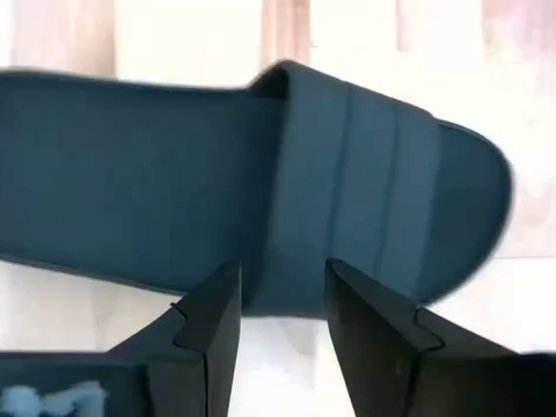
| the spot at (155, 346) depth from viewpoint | 0.056 m. |
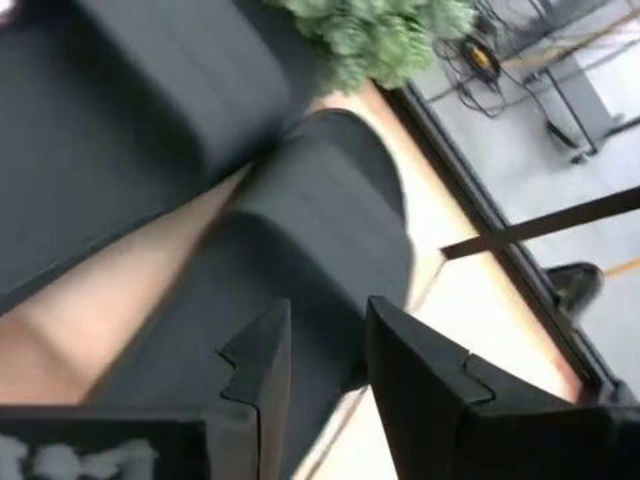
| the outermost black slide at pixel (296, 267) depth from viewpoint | 0.167 m. |
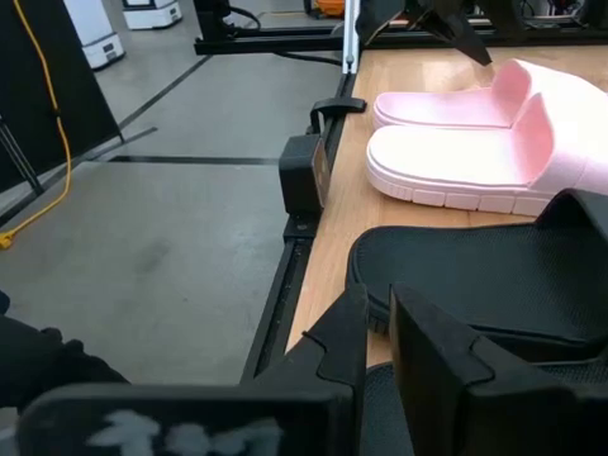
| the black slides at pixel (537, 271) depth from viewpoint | 0.216 m. |
